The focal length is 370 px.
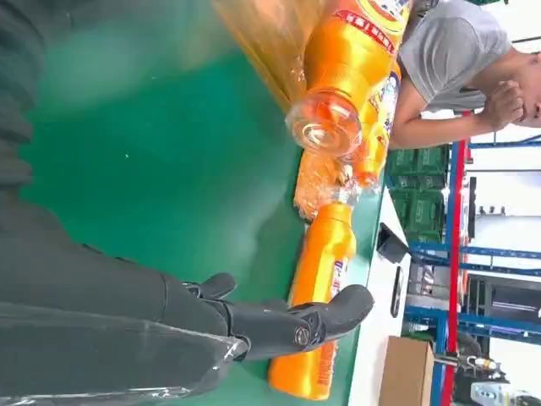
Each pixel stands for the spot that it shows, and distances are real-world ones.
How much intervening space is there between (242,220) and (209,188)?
0.068m

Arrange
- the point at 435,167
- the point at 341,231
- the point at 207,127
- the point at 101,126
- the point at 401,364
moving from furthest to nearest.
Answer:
the point at 435,167 → the point at 401,364 → the point at 341,231 → the point at 207,127 → the point at 101,126

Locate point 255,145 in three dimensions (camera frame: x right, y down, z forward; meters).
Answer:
(-0.017, -0.070, 0.440)

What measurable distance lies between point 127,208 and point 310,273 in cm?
26.9

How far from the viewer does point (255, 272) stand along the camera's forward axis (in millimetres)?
449

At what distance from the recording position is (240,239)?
16.52 inches

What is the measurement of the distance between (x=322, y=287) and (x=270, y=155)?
0.182 metres

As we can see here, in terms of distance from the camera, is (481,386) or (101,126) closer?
(101,126)

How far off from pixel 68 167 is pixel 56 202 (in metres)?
0.024

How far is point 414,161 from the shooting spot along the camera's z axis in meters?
2.850

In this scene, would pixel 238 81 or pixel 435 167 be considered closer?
pixel 238 81

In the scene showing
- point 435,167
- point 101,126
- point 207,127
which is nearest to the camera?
point 101,126

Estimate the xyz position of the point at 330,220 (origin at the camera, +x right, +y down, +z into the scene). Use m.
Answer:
(0.084, 0.024, 0.509)

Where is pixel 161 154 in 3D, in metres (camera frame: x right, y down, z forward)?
(-0.092, -0.041, 0.312)

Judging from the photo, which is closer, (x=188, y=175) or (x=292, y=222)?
(x=188, y=175)

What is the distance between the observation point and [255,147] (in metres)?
0.440

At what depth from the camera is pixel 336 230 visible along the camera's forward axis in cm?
50.0

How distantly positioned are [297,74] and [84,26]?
1.028ft

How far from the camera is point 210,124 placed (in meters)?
0.367

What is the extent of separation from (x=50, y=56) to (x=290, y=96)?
0.318 meters

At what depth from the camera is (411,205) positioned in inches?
105.88

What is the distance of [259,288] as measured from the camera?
0.455 m

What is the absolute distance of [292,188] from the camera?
51.9cm
